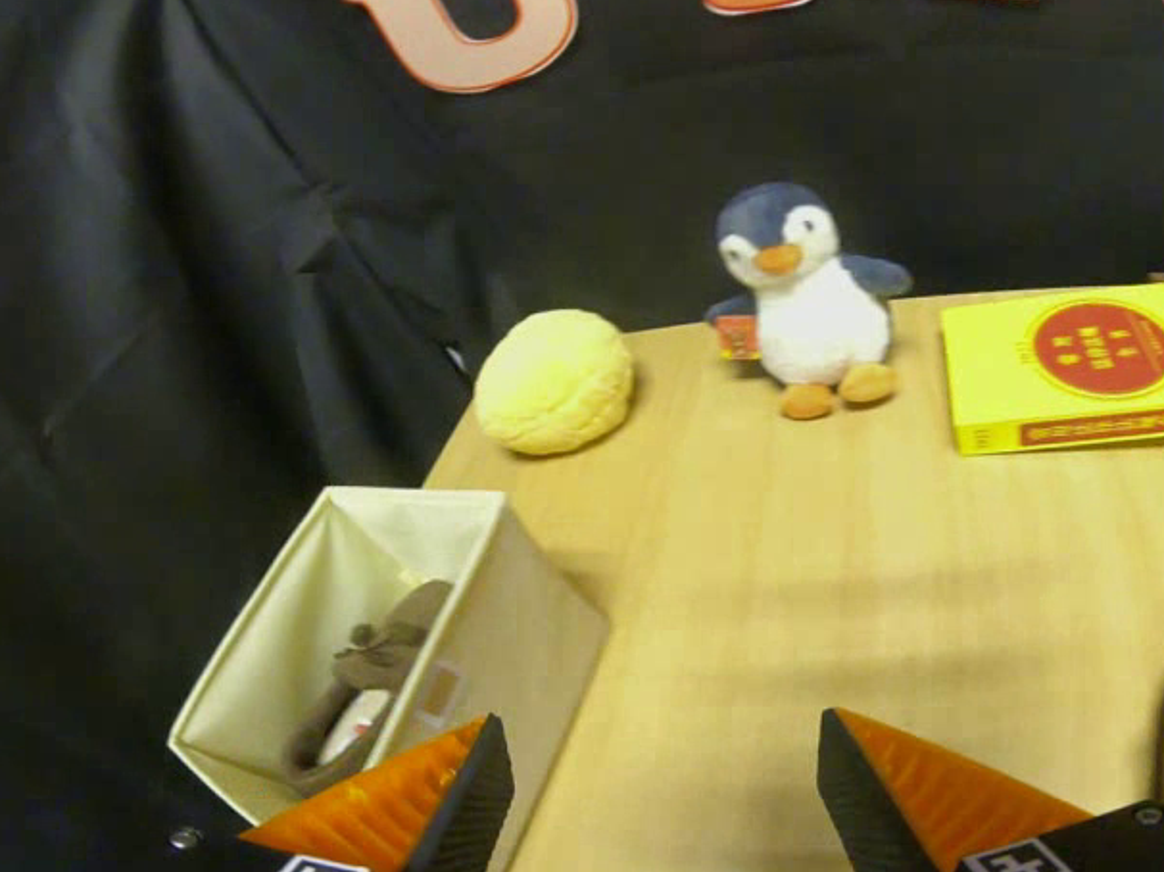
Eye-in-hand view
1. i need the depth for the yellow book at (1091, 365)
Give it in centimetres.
41.8
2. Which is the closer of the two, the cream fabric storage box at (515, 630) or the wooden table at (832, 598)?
cream fabric storage box
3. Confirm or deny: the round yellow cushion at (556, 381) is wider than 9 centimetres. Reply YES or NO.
YES
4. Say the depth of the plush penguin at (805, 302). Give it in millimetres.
506
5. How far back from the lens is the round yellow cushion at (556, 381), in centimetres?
57.0
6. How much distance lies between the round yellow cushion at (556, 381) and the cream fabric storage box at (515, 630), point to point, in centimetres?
30.0
